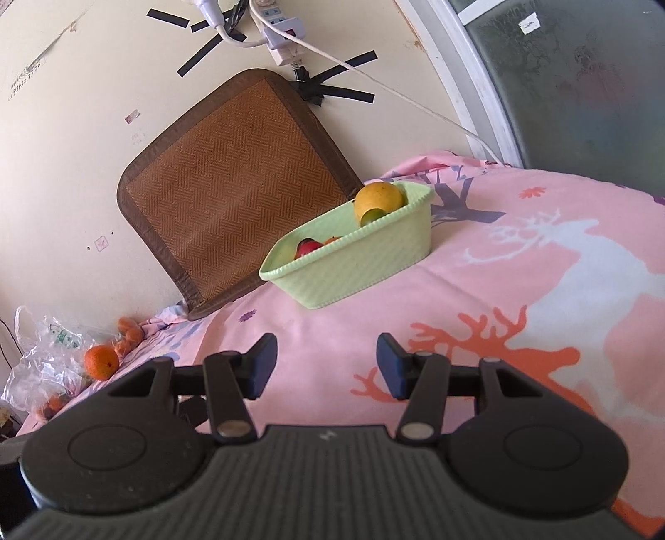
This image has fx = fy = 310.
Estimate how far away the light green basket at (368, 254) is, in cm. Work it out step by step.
Real size ≈ 14.7 cm
Opposite edges: (276, 285), (429, 208)
Size in pixels = √((429 − 276)² + (285 − 208)²) = 171 px
Distance from the camera = focal length × real size / size in pixels = 310 × 14.7 / 171 = 26.6 cm
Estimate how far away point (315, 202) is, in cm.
52.8
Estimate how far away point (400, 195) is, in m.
0.34
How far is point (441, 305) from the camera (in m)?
0.20
